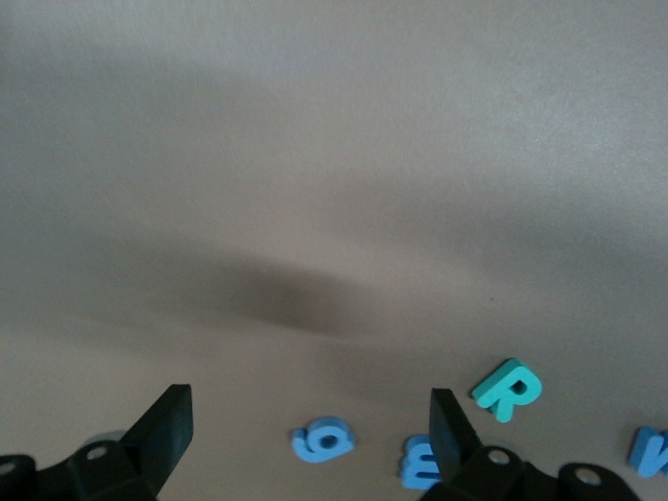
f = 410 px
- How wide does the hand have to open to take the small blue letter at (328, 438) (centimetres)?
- 3.6 centimetres.
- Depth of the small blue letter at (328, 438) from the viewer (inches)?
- 9.5 inches.
